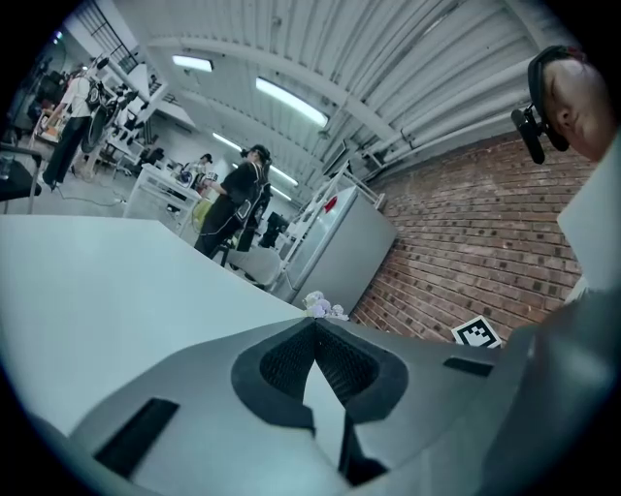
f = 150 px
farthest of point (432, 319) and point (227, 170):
Point (227, 170).
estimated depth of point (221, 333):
0.24 m.
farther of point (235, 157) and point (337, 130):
Point (235, 157).
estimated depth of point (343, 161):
2.45 m.
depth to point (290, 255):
1.47 m.
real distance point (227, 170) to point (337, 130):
3.89 m.
